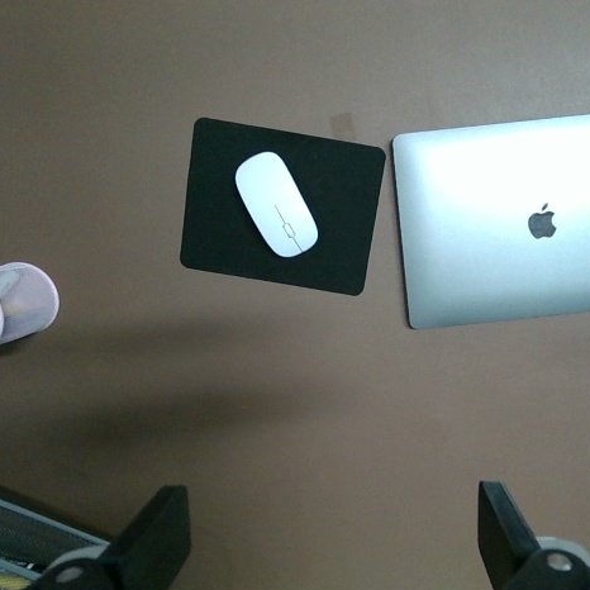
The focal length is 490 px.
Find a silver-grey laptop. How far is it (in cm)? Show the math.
Pixel: (536, 218)
Edge pixels: (533, 120), (553, 313)
Size in pixels = √((553 − 533)² + (313 − 120)²) = 194 px
Real size ≈ 20.8 cm
Distance = focal length × real size ÷ size in pixels = 490 × 20.8 ÷ 194 = 52.5 cm
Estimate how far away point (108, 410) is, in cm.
57.4
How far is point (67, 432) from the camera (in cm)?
57.9
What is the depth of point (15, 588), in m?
0.540
